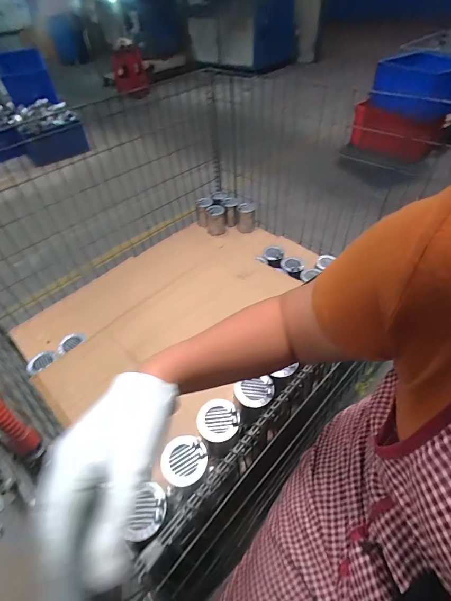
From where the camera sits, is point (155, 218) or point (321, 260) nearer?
point (321, 260)

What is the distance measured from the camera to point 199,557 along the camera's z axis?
0.690 meters

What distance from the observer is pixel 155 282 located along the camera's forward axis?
140.0 centimetres

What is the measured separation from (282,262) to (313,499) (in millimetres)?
879

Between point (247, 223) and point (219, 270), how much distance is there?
446 millimetres

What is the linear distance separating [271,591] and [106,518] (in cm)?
30.7

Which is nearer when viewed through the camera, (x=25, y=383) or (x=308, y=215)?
(x=25, y=383)

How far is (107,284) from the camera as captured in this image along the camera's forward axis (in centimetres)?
133.5

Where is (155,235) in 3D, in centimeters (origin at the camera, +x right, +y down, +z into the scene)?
(-32.7, -30.7, 147.1)

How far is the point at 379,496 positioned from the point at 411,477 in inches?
4.54

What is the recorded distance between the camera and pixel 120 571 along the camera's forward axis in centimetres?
18.5

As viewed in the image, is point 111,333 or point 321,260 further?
point 321,260

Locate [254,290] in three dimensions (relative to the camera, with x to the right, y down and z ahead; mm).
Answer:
(104, -36, 1104)

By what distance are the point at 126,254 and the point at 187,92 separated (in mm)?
713

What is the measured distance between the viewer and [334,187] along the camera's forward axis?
167.5 cm

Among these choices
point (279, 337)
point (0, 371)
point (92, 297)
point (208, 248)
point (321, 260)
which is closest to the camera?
point (279, 337)

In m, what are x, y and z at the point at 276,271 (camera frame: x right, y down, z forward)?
(0.184, -0.107, 1.138)

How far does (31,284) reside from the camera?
1.190 metres

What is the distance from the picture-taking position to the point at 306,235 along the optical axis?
4.508 feet

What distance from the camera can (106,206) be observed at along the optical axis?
1.237 m

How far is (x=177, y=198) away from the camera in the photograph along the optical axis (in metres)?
1.450

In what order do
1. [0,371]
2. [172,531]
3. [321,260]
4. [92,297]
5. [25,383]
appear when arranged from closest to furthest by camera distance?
[172,531], [0,371], [25,383], [321,260], [92,297]

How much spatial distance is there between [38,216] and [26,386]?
598 mm
